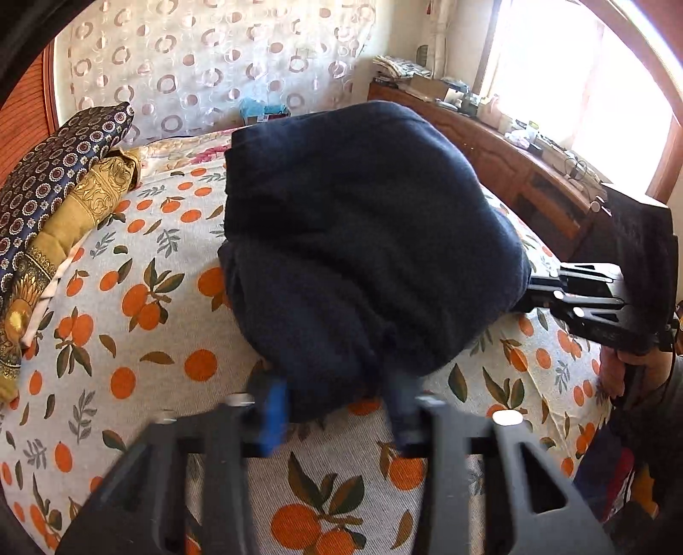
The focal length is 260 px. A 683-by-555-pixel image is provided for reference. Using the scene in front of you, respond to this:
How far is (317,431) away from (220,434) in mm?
68

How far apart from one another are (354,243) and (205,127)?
194.1 centimetres

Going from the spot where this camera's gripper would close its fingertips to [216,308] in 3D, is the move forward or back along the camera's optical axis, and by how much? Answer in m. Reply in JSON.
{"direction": "forward", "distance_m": 0.026}

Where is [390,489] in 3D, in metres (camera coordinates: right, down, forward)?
(0.027, 0.098, 0.100)

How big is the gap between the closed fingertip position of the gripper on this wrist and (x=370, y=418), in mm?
38

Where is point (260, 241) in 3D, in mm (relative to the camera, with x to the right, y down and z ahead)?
(-33, -21, 114)

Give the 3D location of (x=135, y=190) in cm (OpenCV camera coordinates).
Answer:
(-23.5, -11.5, 23.3)

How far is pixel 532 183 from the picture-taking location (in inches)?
36.08

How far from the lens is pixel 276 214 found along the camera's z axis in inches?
4.28

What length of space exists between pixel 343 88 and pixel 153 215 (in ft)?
6.53

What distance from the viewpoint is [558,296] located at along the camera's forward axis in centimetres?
14.4

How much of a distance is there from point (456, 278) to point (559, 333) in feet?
0.60

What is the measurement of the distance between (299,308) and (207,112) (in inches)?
76.14

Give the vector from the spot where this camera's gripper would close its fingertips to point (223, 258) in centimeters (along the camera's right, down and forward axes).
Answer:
(-7.7, -5.5, 4.2)

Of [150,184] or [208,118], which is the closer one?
[150,184]

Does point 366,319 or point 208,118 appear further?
point 208,118

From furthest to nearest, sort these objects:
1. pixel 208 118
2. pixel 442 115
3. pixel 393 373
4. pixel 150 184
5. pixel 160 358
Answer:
pixel 208 118 → pixel 442 115 → pixel 150 184 → pixel 160 358 → pixel 393 373

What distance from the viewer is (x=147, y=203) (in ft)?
0.71

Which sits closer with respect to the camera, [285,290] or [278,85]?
[285,290]

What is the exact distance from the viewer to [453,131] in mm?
1211

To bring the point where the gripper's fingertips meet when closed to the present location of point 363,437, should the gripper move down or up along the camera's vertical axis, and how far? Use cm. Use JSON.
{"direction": "down", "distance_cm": 4.1}

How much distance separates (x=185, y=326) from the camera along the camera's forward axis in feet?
0.47

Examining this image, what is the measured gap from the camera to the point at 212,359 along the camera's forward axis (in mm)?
134

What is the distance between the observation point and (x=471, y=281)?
0.351 ft

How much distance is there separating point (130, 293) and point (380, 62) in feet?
6.96

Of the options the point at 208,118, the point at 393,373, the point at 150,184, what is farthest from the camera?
the point at 208,118

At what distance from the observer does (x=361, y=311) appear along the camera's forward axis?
10.7 cm
